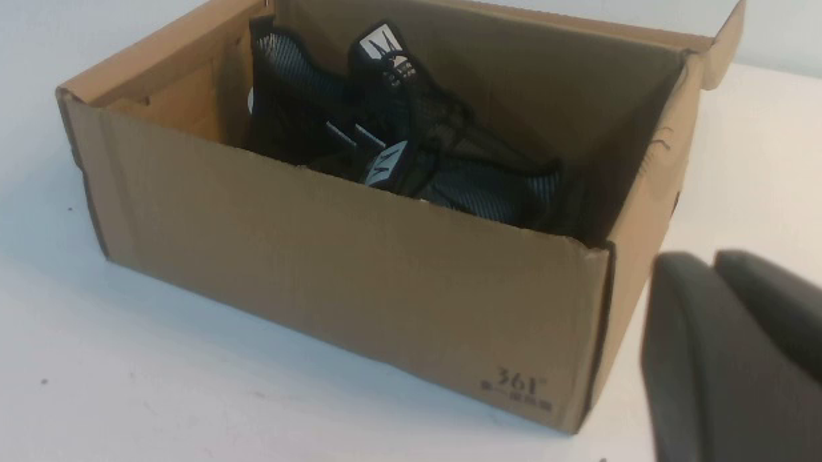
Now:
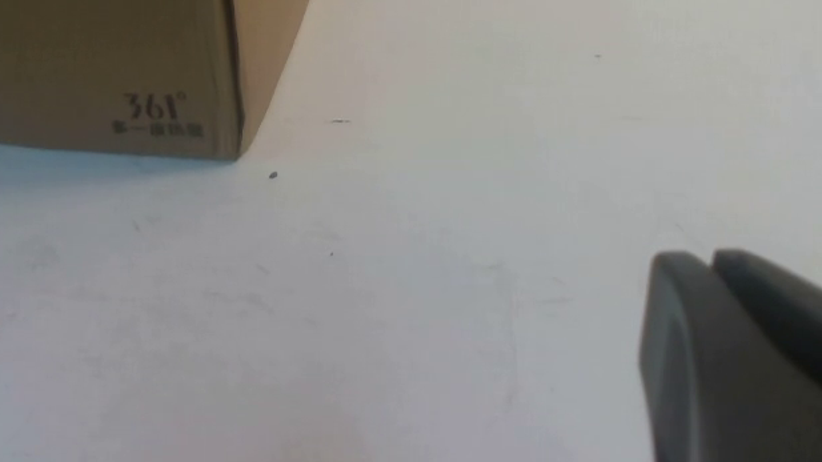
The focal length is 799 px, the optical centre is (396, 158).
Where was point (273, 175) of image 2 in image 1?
[603, 460]
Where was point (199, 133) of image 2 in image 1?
[548, 409]
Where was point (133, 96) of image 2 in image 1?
[505, 370]
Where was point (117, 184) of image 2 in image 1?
[476, 432]
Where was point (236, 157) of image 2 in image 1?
[573, 433]
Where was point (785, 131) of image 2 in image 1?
out of view
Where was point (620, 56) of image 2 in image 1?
out of view
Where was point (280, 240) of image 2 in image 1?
out of view
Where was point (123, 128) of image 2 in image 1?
[488, 387]
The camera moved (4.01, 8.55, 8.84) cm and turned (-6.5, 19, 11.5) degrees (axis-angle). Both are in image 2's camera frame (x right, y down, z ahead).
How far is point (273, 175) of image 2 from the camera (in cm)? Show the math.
In image 1: (603, 460)
Lens distortion: small
Corrected for the turn = (603, 460) rotated by (6.5, -19, -11.5) degrees = (376, 333)
Parallax in y = 333 - 175 = 158 px
Pixels from centre = 333 - 158 = 175 px
Depth = (focal length · move down - pixels from centre · move ahead) / parallax = (799 · 8.55 - 175 · 8.84) / 158 = (6831.45 - 1547) / 158 = 5284.45 / 158 = 33.4 cm
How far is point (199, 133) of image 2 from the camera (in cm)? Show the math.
In image 1: (548, 409)
Lens distortion: small
Corrected for the turn = (548, 409) rotated by (6.5, -19, -11.5) degrees = (318, 302)
Parallax in y = 302 - 133 = 169 px
Pixels from centre = 302 - 158 = 144 px
Depth = (focal length · move down - pixels from centre · move ahead) / parallax = (799 · 8.55 - 144 · 8.84) / 169 = (6831.45 - 1272.96) / 169 = 5558.49 / 169 = 32.9 cm
